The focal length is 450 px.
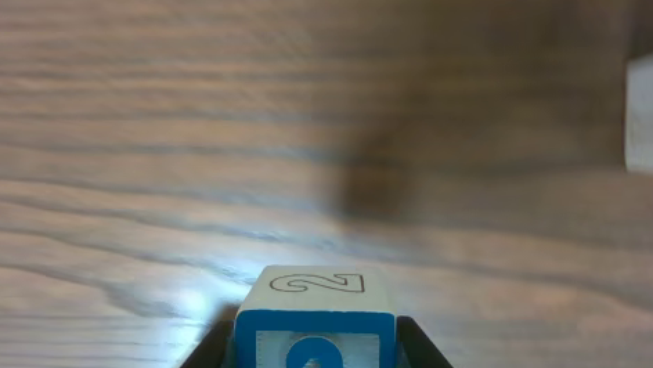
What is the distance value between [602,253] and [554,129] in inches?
1.69

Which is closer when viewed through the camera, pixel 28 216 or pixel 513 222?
pixel 513 222

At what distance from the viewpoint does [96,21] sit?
158 millimetres

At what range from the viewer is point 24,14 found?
16.0 cm

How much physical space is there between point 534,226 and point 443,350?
0.170ft

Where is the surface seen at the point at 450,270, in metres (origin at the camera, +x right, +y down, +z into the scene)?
(0.041, 0.029, 0.152)

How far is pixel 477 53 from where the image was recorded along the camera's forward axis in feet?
0.47

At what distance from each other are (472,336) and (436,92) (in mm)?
83

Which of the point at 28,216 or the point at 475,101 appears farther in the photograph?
the point at 28,216

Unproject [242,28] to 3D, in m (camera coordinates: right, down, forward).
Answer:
(-0.029, -0.053, 0.152)

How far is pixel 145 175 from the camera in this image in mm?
161

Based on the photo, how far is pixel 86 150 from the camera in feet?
0.53

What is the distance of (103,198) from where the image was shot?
164mm

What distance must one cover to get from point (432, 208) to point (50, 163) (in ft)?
0.46

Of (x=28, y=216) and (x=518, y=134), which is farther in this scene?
(x=28, y=216)

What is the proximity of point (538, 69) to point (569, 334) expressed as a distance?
8.6cm

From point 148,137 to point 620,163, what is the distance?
0.16 metres

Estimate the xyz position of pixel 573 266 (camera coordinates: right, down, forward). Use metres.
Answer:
(0.080, 0.027, 0.147)

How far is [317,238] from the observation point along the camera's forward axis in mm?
156

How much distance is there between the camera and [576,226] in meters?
0.15

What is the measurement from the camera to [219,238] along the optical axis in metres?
0.16
